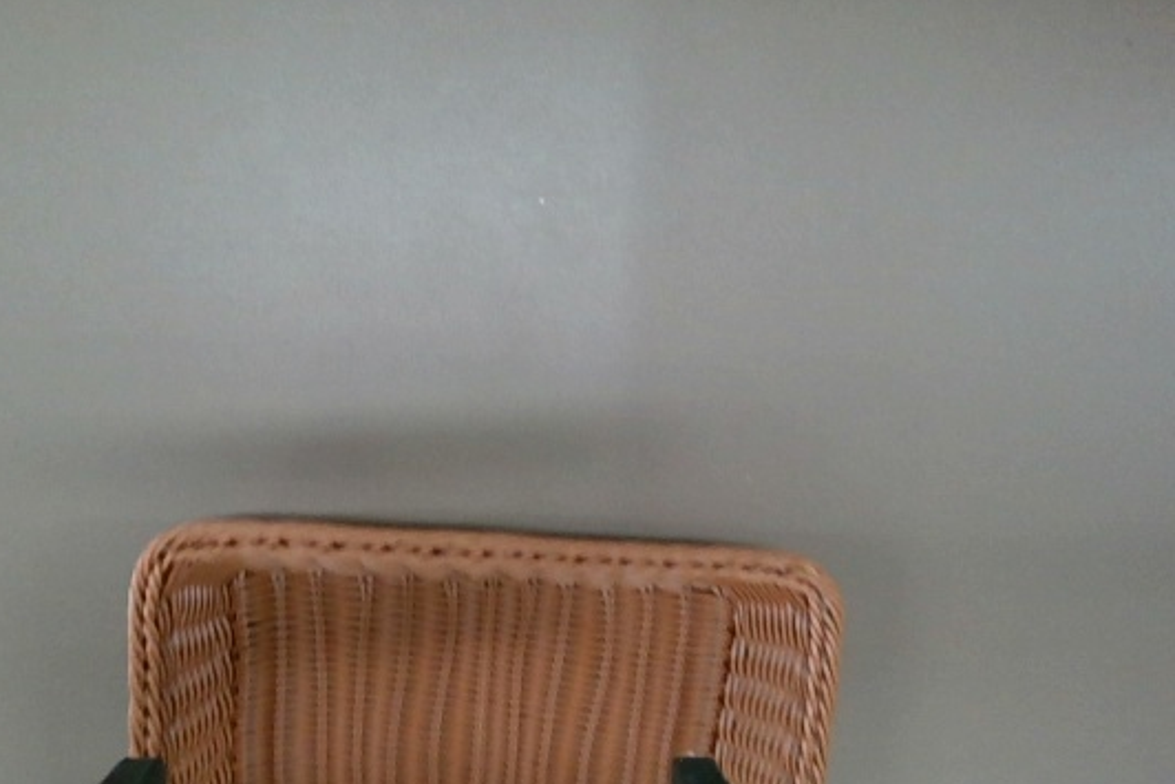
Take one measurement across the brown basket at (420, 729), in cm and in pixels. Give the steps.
Physical span ≈ 33.9 cm
Edge pixels: (133, 744), (824, 755)
Apparent span = √((824 - 133)² + (755 - 744)²) = 691 px
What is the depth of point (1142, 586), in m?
0.490
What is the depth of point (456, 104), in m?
0.424
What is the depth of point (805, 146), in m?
0.436
